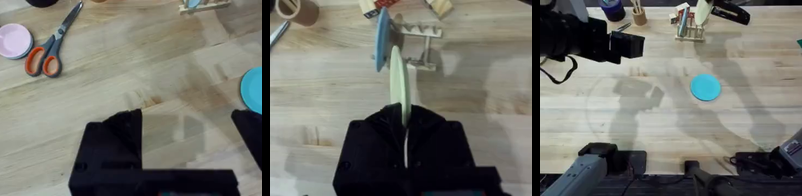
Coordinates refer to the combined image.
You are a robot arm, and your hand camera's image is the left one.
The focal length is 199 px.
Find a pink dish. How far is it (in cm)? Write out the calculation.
Position in the image: (11, 41)
Edge pixels: (3, 55), (23, 26)
Size in pixels = sqrt((23 - 3)^2 + (55 - 26)^2) = 35 px
Physical size: about 7.9 cm
Depth = focal length * physical size / size in pixels = 199 * 7.9 / 35 = 44.9 cm
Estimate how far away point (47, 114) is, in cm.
43.4
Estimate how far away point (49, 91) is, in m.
0.44
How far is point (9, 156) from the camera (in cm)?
41.7
